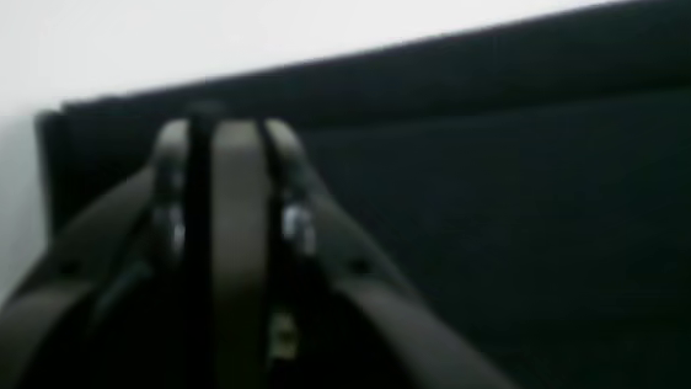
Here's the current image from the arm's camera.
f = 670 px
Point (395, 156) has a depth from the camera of 185 mm.
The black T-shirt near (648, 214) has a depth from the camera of 189 mm.
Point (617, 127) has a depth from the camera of 192 mm.
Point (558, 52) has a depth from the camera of 194 mm.
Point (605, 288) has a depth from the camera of 185 mm.
